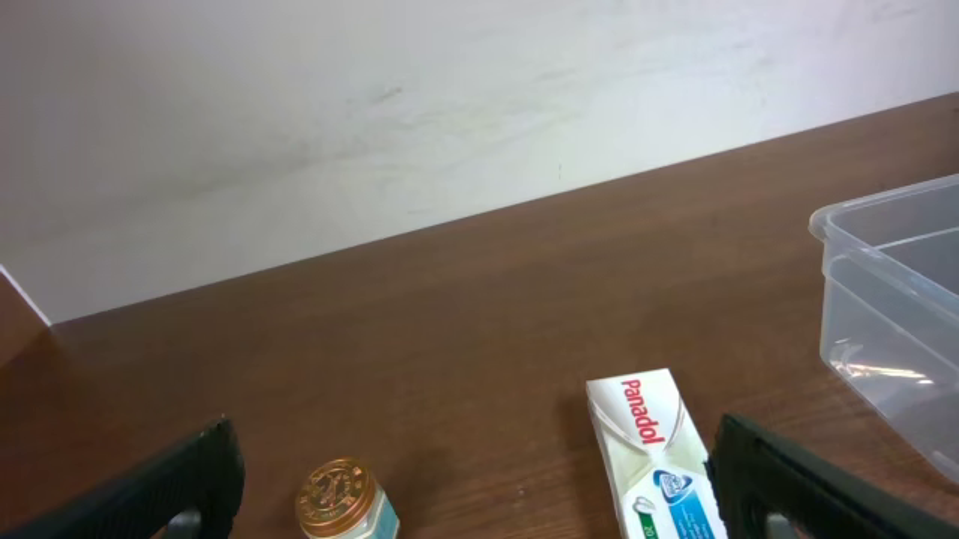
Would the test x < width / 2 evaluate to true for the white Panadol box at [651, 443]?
no
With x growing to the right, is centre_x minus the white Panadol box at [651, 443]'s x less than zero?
yes
